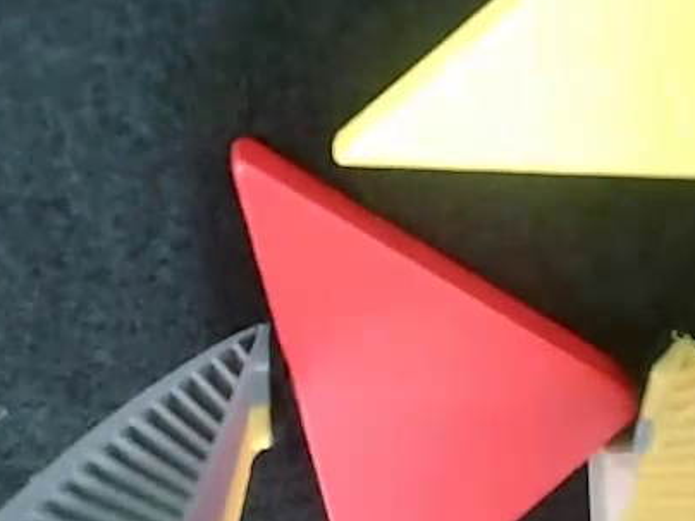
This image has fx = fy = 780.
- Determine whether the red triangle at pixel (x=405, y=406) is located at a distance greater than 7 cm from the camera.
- yes
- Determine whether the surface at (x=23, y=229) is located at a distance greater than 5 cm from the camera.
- yes
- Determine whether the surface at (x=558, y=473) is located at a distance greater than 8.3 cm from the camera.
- yes
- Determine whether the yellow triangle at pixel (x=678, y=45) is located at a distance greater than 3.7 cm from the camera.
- yes
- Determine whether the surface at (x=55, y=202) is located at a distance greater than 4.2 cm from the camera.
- yes
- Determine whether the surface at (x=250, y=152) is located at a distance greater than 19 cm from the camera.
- no
